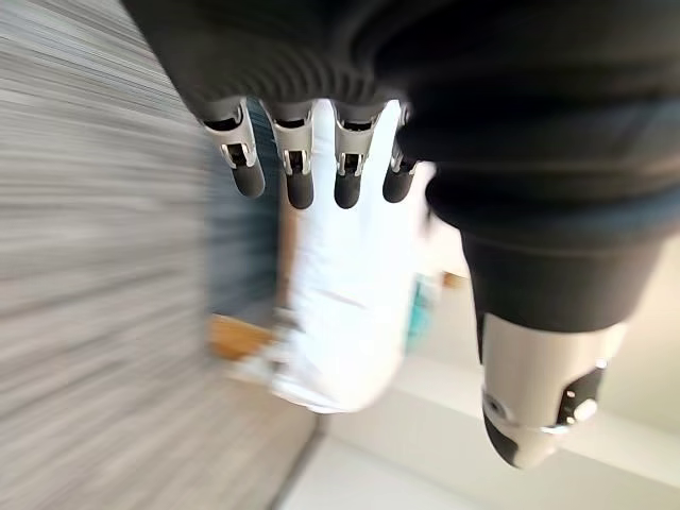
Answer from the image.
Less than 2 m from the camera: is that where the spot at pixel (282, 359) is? Yes.
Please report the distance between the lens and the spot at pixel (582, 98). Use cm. 4.6
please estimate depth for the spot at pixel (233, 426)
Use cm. 110.4
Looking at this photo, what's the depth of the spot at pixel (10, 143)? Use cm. 47.0
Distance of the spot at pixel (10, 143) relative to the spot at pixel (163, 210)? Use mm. 262
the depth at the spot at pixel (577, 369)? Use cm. 7.5
